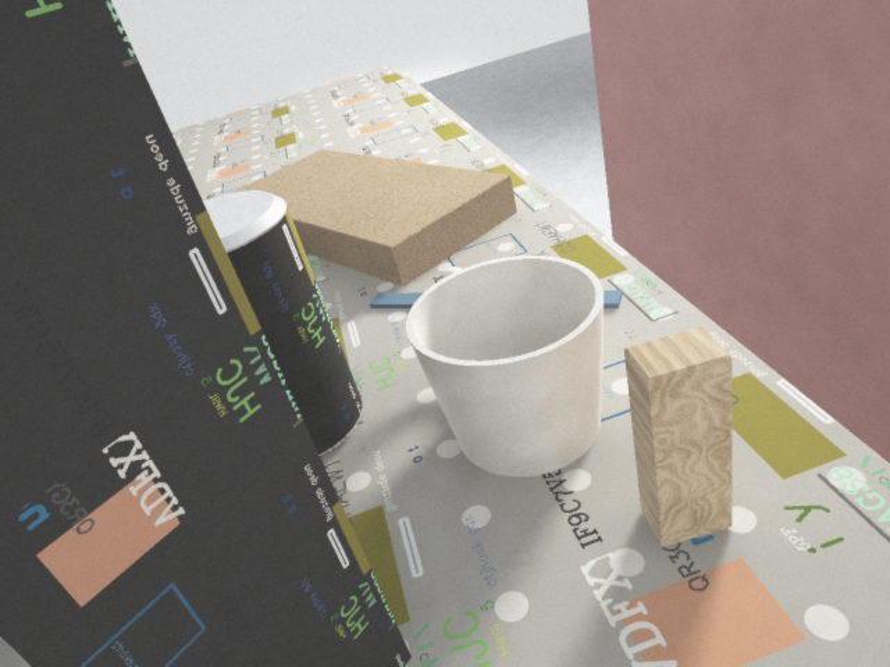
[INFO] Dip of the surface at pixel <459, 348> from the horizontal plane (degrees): 83
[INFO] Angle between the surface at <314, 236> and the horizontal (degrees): 90
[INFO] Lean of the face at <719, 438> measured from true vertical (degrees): 0
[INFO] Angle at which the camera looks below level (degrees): 32
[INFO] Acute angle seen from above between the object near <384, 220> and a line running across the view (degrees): 46
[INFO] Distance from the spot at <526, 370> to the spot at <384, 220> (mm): 265
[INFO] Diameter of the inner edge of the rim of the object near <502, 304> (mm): 78
